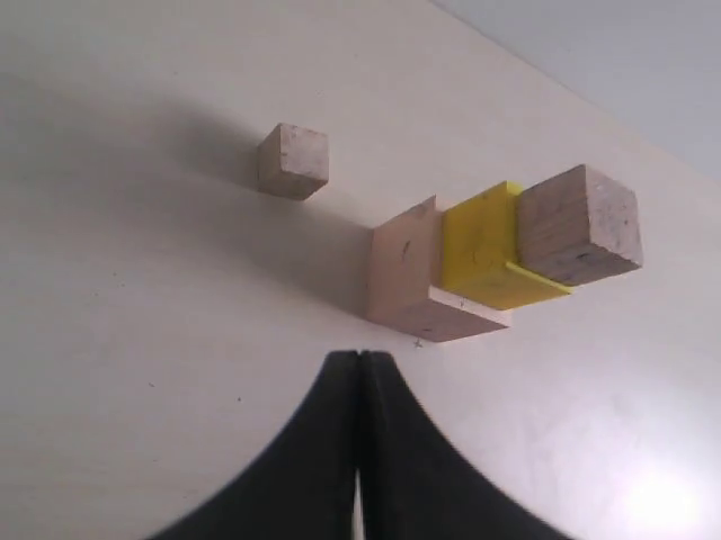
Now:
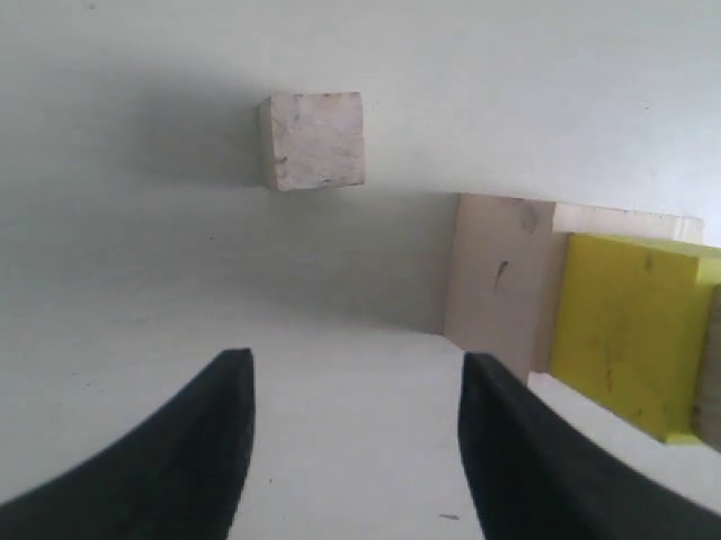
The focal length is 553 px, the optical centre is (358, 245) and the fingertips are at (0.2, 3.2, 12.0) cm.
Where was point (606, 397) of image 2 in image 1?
[474, 268]
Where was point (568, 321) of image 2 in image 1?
[448, 251]
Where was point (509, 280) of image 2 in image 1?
[411, 249]
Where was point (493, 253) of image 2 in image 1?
[399, 242]
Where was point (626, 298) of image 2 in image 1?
[477, 218]
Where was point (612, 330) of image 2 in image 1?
[472, 237]
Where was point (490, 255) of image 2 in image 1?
[397, 245]
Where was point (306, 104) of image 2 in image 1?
[298, 131]
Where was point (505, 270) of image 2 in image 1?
[408, 247]
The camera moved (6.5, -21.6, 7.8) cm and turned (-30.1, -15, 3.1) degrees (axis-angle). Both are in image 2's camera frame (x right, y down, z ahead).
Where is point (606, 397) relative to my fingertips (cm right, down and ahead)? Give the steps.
Match in image 1: (474, 268)
Lens distortion: small
Corrected for the turn = (474, 268) rotated by (30.1, 15, -3.1) degrees = (663, -76)
Parallax in y = -76 - 397 = -473 px
Pixels from centre = -76 - 245 = -321 px
Depth = (focal length · move down - pixels from centre · move ahead) / parallax = (553 · (-21.6) - (-321) · 7.8) / (-473) = (-11944.8 - (-2503.8)) / (-473) = -9441 / (-473) = 20.0 cm
Right of the camera = (x - centre x) · depth / focal length = (606 - 358) · 20.0 / 553 = 9.0 cm
Down from the camera = (y - centre y) · depth / focal length = (397 - 245) · 20.0 / 553 = 5.5 cm
From the fingertips = (right, down, depth) - fingertips = (9.0, 5.5, 20.0) - (0.2, 3.2, 12.0) = (8.8, 2.3, 8.0) cm
Between the fingers? no
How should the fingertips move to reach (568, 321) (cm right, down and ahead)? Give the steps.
Match in image 1: (448, 251)
Lens distortion: small
Corrected for the turn = (448, 251) rotated by (30.1, 15, -3.1) degrees = (630, -96)
Parallax in y = -96 - 321 = -417 px
Pixels from centre = -96 - 245 = -341 px
Depth = (focal length · move down - pixels from centre · move ahead) / parallax = (553 · (-21.6) - (-341) · 7.8) / (-417) = (-11944.8 - (-2659.8)) / (-417) = -9285 / (-417) = 22.3 cm
Right of the camera = (x - centre x) · depth / focal length = (568 - 358) · 22.3 / 553 = 8.5 cm
Down from the camera = (y - centre y) · depth / focal length = (321 - 245) · 22.3 / 553 = 3.1 cm
From the fingertips = (right, down, depth) - fingertips = (8.5, 3.1, 22.3) - (0.2, 3.2, 12.0) = (8.3, -0.1, 10.3) cm
Between the fingers? no
